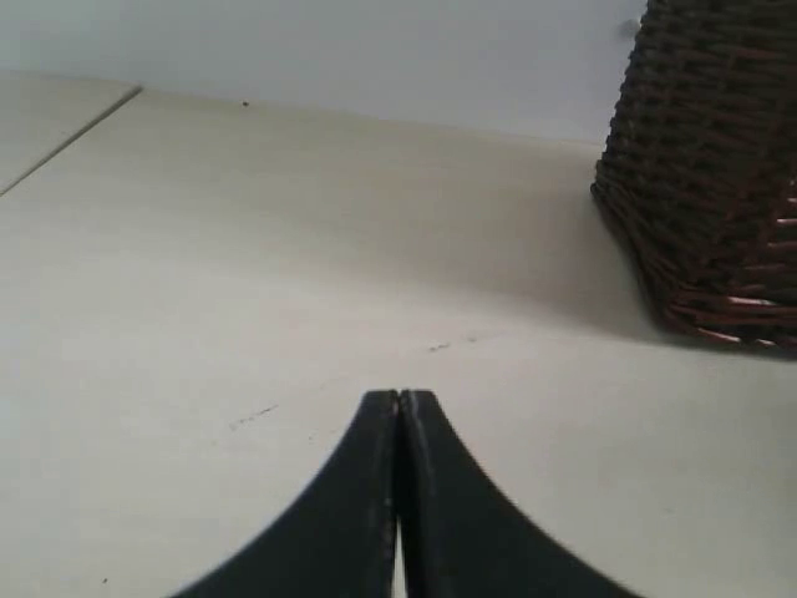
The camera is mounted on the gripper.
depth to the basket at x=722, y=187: 37.0 cm
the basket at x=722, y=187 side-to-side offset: 19.4 cm right
